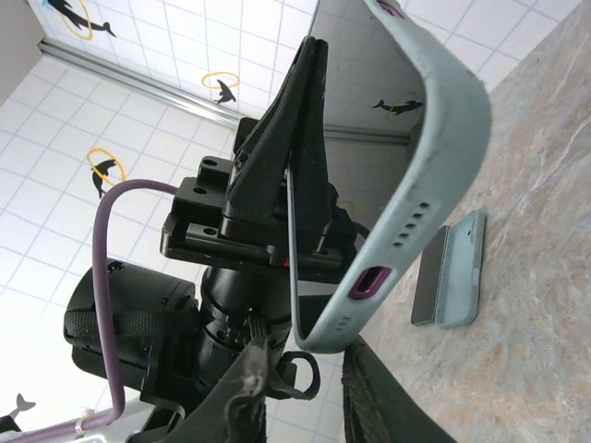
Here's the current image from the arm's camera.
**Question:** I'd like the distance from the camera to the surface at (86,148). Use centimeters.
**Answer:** 82.1 cm

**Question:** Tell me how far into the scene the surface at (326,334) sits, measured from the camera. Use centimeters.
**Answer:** 8.6 cm

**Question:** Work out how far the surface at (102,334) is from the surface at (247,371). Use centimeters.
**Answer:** 15.4 cm

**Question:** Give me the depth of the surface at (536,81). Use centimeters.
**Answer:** 46.1 cm

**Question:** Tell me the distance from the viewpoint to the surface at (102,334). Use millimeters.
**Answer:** 190 mm

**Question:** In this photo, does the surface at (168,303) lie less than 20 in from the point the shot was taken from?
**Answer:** yep

